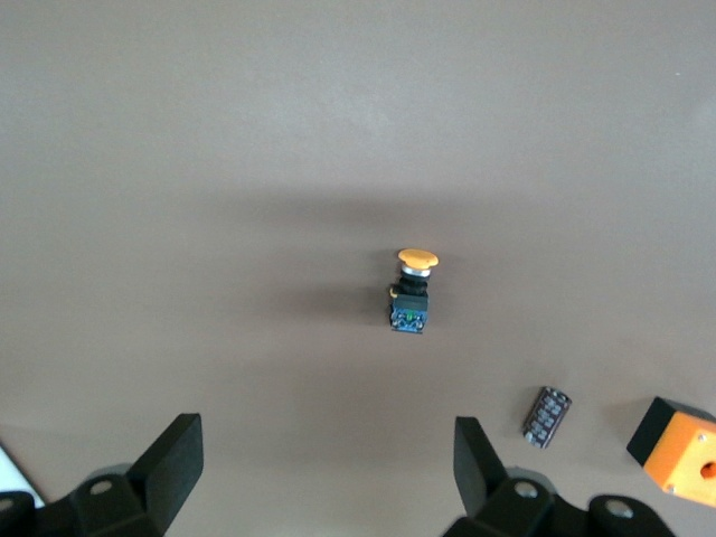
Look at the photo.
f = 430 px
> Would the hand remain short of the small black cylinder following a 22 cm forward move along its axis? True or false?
True.
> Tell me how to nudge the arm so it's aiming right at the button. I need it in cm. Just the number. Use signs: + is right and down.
6.7, -0.4
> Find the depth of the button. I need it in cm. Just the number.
43.1
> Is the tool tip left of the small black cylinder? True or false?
True.
